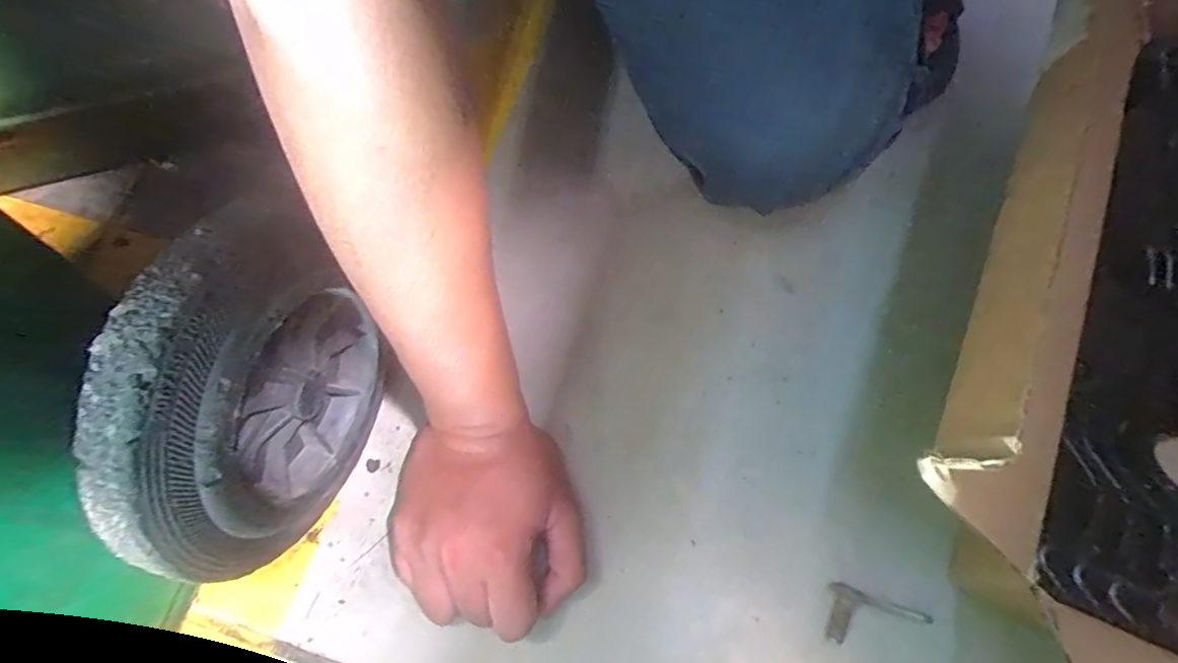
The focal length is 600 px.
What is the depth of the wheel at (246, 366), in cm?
27.8
